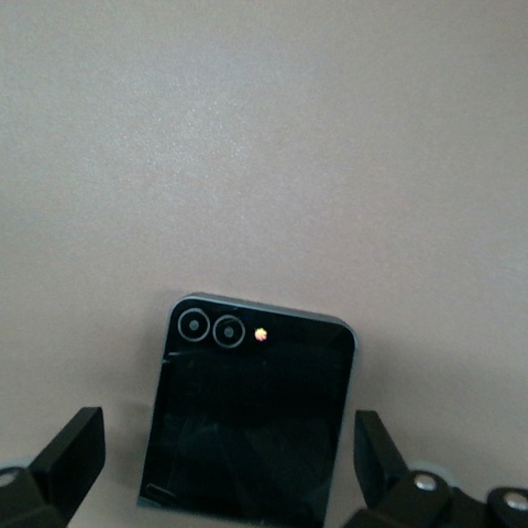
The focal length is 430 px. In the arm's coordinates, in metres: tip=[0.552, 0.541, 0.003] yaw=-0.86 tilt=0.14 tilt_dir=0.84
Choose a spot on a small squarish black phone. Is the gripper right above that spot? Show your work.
Small squarish black phone: at (253, 422)
Spot straight below the gripper: (233, 420)
Offset right in the image ~ 0.008 m
Offset up in the image ~ 0.001 m
Image right, in the arm's axes = (cos(yaw), sin(yaw)) = (cos(-0.86), sin(-0.86)) = (0.652, -0.758)
Image up, in the arm's axes = (-sin(yaw), cos(yaw)) = (0.758, 0.652)
Move = offset right * image right + offset up * image up = 0.008 * (0.652, -0.758) + 0.001 * (0.758, 0.652) = (0.006, -0.005) m
Target = tip + move = (0.552, 0.541) + (0.006, -0.005) = (0.558, 0.536) m
Length of the move = sqrt(0.006**2 + (-0.005)**2) = 0.008 m
Lined up (within 0.02 m)? 0.008 < 0.02, so yes
